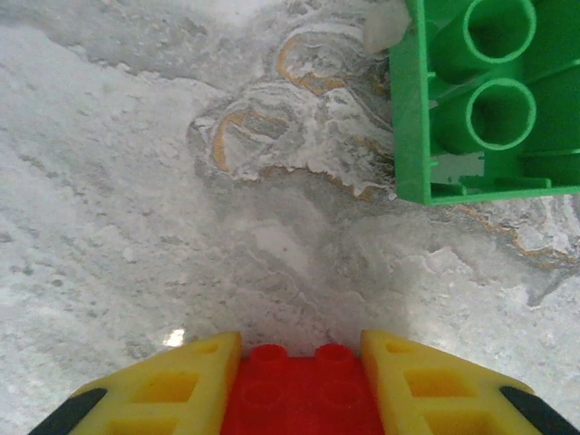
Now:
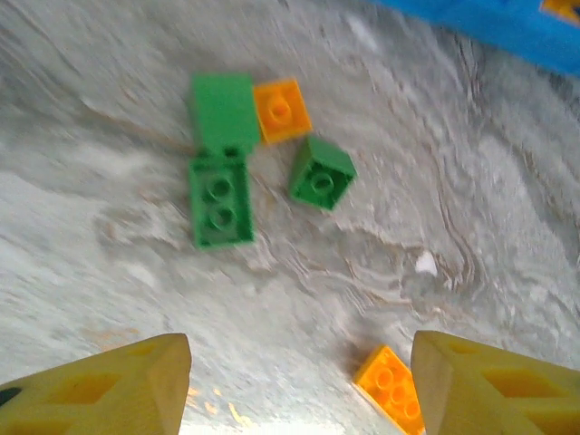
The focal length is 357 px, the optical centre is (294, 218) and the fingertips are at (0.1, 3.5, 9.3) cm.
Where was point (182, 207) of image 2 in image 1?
[372, 100]
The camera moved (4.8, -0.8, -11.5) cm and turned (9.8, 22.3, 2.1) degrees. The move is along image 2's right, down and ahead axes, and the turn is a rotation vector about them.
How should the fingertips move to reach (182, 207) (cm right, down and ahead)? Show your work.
Match in image 1: (372, 100)
Lens distortion: small
With the camera's turn undone = (372, 100) rotated by (-9.8, -22.3, -2.1) degrees = (228, 166)
Disparity in x = 228 - 182 = 46 px
Pixels from centre = 228 - 294 = -66 px
Depth = (focal length * move right - pixels from centre * move ahead) / disparity = (357 * 4.8 - (-66) * (-11.5)) / 46 = (1713.6 - 759) / 46 = 954.6 / 46 = 20.8 cm
Right of the camera = (x - centre x) * depth / focal length = (182 - 294) * 20.8 / 357 = -6.5 cm
Down from the camera = (y - centre y) * depth / focal length = (207 - 218) * 20.8 / 357 = -0.6 cm
From the fingertips = (right, down, depth) - fingertips = (-6.5, -0.6, 20.8) - (0.1, 3.5, 9.3) = (-6.6, -4.1, 11.5) cm
Between the fingers? no
